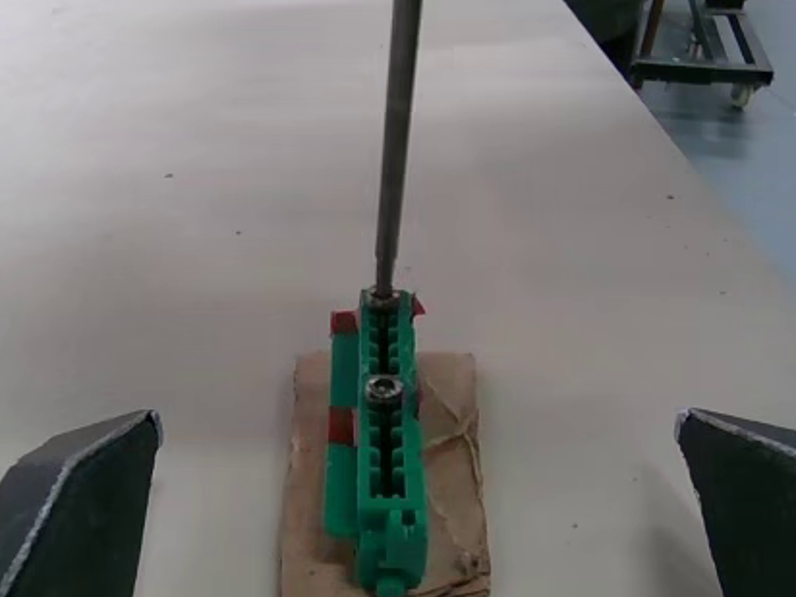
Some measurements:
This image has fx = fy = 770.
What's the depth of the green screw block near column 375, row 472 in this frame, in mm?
95 mm

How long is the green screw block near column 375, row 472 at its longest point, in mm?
41 mm

